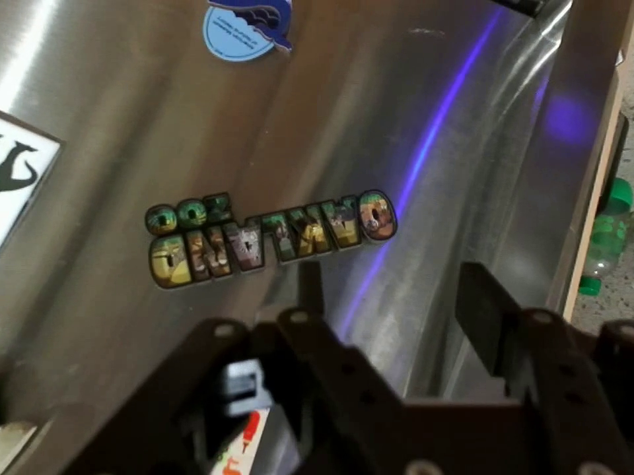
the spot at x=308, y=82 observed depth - 326 millimeters
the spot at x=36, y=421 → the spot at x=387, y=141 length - 267 millimeters
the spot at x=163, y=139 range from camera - 302 millimeters
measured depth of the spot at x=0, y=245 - 276 millimeters
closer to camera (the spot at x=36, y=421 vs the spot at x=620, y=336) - The spot at x=620, y=336
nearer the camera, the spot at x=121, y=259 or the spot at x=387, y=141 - The spot at x=121, y=259
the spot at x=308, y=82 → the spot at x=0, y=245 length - 215 millimeters
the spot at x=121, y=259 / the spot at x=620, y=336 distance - 249 millimeters
